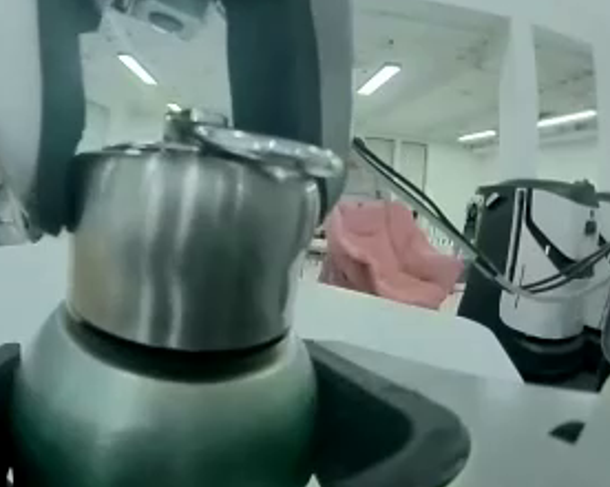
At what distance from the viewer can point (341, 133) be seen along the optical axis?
84 mm

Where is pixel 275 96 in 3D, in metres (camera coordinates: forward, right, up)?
(0.083, -0.006, 0.038)

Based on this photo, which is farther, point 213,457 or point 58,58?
point 213,457

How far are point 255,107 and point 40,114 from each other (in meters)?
0.06

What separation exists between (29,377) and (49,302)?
0.25 metres

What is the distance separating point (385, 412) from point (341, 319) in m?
0.30

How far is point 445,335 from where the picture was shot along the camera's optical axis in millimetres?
362

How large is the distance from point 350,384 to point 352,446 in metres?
0.01

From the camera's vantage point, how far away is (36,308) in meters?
0.22

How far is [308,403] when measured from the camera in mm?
83

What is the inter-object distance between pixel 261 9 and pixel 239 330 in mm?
84

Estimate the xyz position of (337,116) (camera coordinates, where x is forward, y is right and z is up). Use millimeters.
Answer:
(83, 9, 31)

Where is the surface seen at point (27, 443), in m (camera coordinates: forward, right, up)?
(0.052, -0.054, -0.049)

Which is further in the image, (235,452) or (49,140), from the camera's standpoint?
(235,452)

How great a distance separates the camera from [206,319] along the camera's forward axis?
0.06 m

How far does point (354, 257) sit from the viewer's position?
2.03 m

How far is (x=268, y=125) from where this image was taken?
0.09 meters

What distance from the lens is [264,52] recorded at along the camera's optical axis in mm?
86

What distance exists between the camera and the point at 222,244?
62 millimetres
